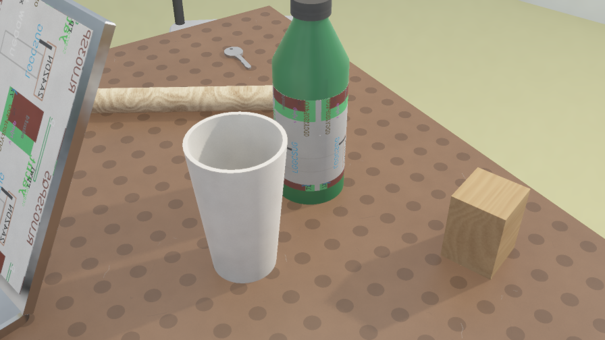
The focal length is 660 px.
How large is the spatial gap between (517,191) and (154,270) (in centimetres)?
27.4

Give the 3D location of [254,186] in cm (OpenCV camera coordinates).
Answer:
(-3.0, 1.1, 42.0)

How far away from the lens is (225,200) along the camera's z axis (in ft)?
1.393

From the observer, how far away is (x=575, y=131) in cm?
227.8

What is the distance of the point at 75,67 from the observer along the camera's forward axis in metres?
0.412

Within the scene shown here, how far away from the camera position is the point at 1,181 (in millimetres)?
466

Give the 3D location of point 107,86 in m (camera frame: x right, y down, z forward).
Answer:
(-0.210, -0.090, 0.705)

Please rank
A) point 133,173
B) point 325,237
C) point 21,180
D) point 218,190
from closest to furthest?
point 218,190 → point 21,180 → point 325,237 → point 133,173

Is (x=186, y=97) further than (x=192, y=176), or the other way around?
(x=186, y=97)

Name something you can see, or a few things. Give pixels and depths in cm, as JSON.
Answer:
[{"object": "bottle", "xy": [312, 103], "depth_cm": 49.1}, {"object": "cup", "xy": [240, 193], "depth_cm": 42.1}, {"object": "key", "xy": [236, 54], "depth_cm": 75.2}, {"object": "block", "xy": [483, 222], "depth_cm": 46.4}]

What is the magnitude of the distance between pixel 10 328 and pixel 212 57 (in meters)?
0.402

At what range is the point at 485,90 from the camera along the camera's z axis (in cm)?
249.2

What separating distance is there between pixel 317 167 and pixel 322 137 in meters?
0.029

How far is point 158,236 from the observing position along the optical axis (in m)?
0.524

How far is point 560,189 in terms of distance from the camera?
2.030 metres

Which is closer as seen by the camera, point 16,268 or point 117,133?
point 16,268

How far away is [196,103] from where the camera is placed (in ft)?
2.131

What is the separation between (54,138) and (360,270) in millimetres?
237
